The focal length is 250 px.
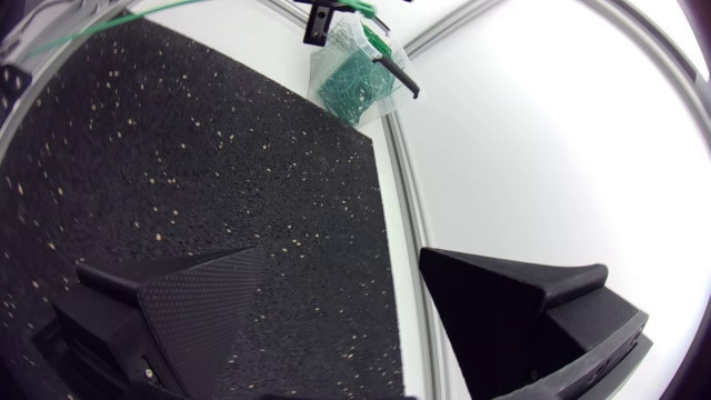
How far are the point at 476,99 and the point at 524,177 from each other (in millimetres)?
239

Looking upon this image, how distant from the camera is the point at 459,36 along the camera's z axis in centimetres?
62.2

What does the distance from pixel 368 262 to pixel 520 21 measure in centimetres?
73.5

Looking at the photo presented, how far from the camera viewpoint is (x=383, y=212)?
18.75 inches

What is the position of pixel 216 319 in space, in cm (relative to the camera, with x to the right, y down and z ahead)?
(-3.9, 3.9, 6.1)

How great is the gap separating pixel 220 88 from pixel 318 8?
0.725 feet

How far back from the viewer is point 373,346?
0.312 m

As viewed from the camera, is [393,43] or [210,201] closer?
[210,201]

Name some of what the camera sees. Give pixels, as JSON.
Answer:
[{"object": "transparent bin", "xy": [347, 77]}]

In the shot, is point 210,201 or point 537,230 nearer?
point 210,201

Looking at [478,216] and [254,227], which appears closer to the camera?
[254,227]

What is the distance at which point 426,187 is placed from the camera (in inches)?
22.72

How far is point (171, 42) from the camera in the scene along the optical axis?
0.275 m

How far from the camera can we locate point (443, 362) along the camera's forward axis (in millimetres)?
365

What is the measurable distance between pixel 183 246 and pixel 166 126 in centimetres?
14.4

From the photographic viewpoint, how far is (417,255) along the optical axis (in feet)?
1.601

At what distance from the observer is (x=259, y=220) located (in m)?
0.285

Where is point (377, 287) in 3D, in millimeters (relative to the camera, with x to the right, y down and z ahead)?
(50, 156, 372)
